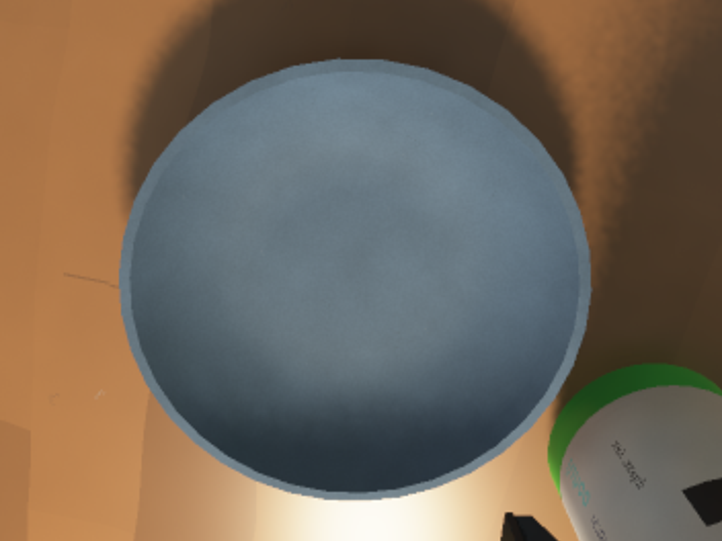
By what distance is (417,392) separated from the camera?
233 millimetres

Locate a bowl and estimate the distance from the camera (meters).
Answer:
[355,279], 0.224 meters

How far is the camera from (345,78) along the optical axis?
0.188 meters

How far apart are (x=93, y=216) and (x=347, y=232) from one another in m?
0.076

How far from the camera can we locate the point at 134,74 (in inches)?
8.20

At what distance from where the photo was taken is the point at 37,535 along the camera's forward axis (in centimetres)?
25.7

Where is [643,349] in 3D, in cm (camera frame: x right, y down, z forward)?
(8.6, 2.4, 23.7)

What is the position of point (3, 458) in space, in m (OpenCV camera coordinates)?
(-0.121, 0.063, 0.247)

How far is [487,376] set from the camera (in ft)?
0.740

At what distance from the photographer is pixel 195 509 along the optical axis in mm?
254

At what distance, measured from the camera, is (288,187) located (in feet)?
0.706

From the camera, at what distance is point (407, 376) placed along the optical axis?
0.233 m
